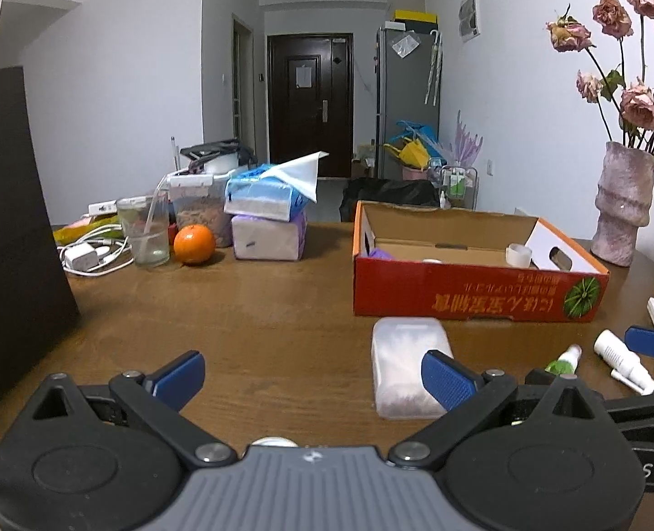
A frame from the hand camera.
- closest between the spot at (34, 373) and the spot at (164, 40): The spot at (34, 373).
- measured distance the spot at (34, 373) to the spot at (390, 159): 299.2 cm.
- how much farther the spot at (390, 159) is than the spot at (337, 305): 251.3 cm.
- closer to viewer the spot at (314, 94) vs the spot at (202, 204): The spot at (202, 204).
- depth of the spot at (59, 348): 28.5 cm.
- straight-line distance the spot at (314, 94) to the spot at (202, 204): 432.6 cm.
